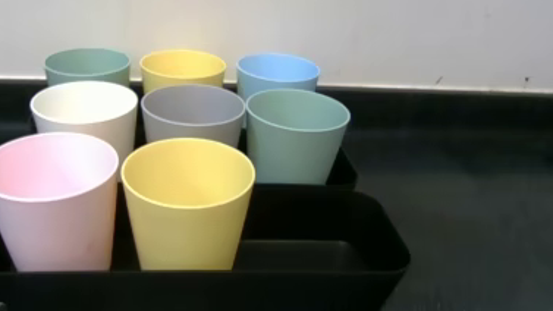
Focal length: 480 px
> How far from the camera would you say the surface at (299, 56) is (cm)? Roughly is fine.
Measured from the camera, the surface at (299, 56) is 50cm away.
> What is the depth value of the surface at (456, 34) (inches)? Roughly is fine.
The estimated depth of the surface at (456, 34) from the camera is 21in.
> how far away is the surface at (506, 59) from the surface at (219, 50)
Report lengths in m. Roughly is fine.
As the crow flies, the surface at (219, 50) to the surface at (506, 59) is 0.31m.
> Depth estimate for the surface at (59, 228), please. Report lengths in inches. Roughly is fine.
The camera is separated from the surface at (59, 228) by 9in.
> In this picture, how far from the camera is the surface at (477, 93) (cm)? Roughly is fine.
The distance from the camera to the surface at (477, 93) is 55cm.
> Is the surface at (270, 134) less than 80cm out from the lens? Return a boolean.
true
